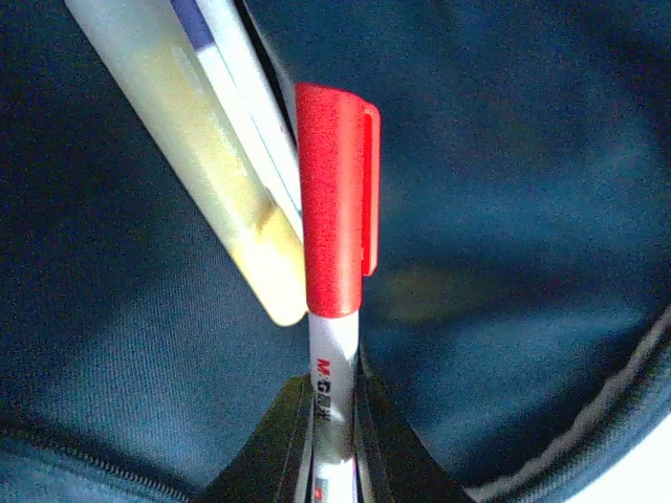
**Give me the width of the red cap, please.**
0.6 inches

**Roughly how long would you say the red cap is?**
1.6 inches

